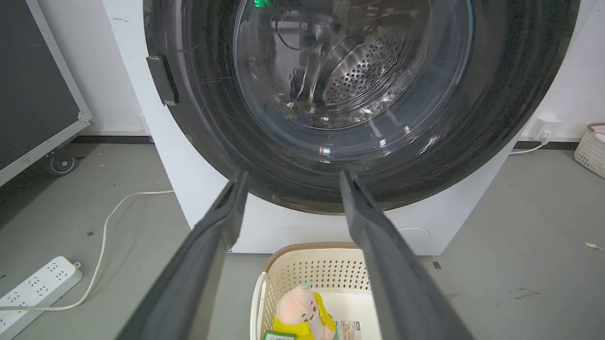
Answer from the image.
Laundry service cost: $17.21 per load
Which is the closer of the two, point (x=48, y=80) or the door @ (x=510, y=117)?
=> door @ (x=510, y=117)
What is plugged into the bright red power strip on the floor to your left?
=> The power strip on the floor is white, not red, and a white plug is at its end.
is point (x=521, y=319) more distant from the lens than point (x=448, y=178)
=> yes
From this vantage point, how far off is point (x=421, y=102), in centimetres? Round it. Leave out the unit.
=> 35
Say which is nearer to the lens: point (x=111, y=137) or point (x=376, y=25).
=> point (x=376, y=25)
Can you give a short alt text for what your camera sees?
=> Gripper above a basket before a front-loading washer
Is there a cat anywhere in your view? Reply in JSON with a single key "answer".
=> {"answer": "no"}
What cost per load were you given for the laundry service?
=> $17.21 per load
